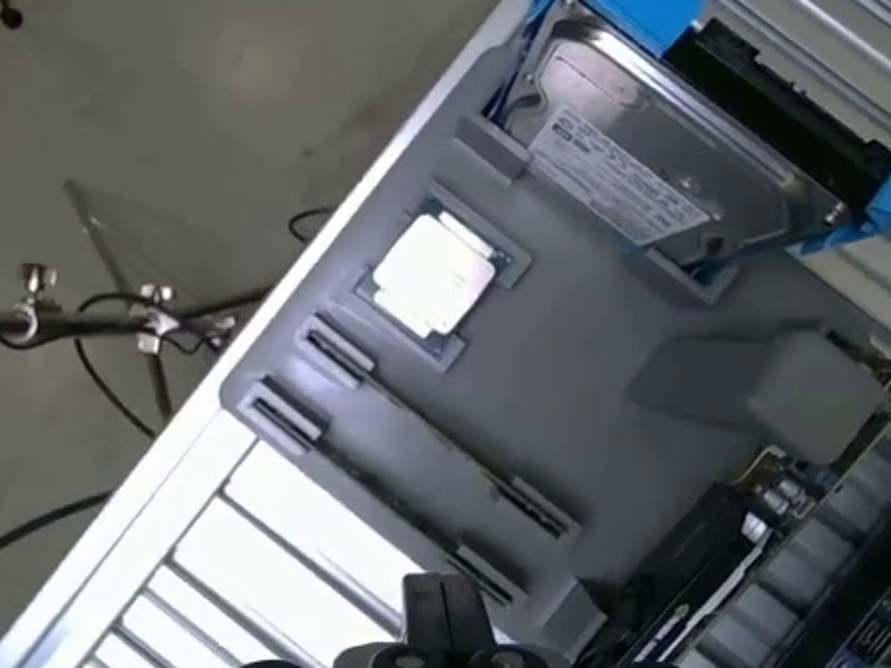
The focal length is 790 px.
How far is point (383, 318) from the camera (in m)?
0.344
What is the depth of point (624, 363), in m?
0.350
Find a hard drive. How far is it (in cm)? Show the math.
Location: (628, 140)
Edges: (524, 61), (766, 248)
Size in the image = sqrt((766 - 524)**2 + (248 - 61)**2) = 306 px
Actual size ~ 9.8 cm
Depth = focal length * actual size / size in the image = 790 * 9.8 / 306 = 25.3 cm
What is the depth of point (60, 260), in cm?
122.9
